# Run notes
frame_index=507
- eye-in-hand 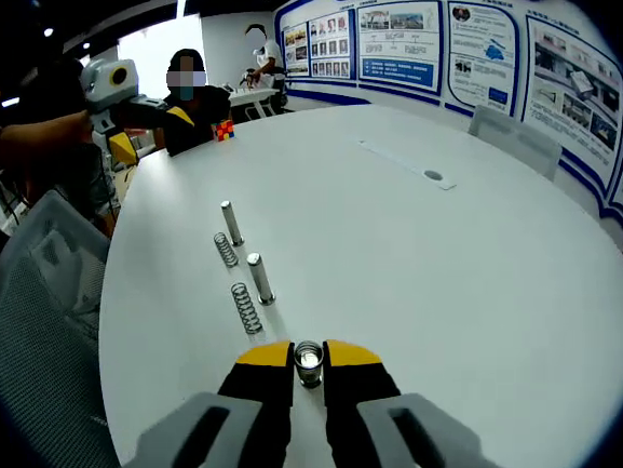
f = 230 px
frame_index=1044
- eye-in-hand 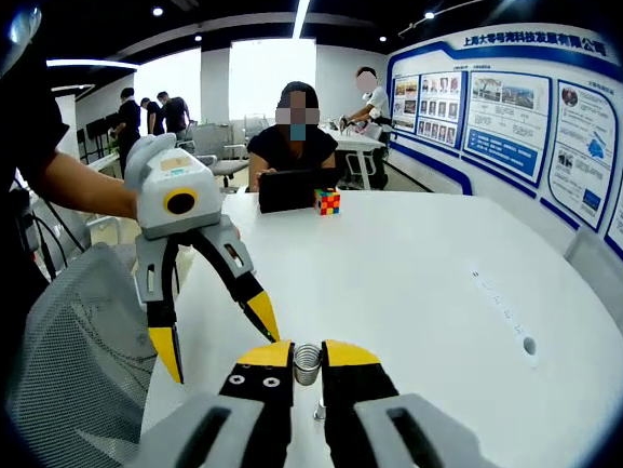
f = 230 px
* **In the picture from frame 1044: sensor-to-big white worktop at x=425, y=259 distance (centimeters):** 44.8
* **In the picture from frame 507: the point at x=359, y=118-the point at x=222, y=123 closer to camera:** point at x=222, y=123
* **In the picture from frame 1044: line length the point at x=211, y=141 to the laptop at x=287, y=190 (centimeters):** 278.2
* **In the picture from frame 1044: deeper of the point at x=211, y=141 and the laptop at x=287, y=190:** point at x=211, y=141
